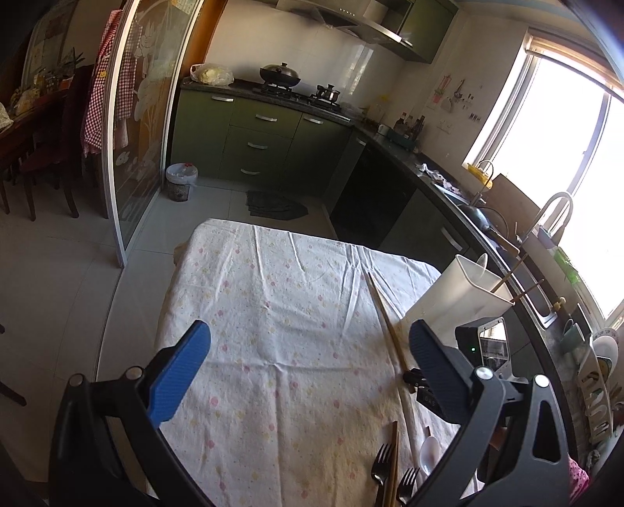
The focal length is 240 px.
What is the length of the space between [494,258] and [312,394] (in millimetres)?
761

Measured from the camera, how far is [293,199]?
2.018m

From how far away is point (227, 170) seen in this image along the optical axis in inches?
66.70

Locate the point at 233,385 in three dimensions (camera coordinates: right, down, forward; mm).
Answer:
(-85, 145, 233)

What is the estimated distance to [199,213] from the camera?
150.2cm

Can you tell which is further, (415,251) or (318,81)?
(318,81)

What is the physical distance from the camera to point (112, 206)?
742mm

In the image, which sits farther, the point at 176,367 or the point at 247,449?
the point at 247,449

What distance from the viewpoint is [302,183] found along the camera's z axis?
6.316 ft

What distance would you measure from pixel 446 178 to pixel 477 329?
1.524m

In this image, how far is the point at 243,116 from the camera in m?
1.405

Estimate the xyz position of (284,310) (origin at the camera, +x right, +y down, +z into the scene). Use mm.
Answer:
(-36, 77, 335)

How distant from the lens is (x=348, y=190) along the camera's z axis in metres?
1.626

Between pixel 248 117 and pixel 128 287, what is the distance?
130.5 centimetres

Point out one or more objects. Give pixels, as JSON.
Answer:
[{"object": "white spoon", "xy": [429, 449]}]

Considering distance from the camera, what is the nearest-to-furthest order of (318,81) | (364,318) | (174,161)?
(364,318) < (174,161) < (318,81)

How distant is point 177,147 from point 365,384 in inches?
72.38

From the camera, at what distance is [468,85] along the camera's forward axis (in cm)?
113.8
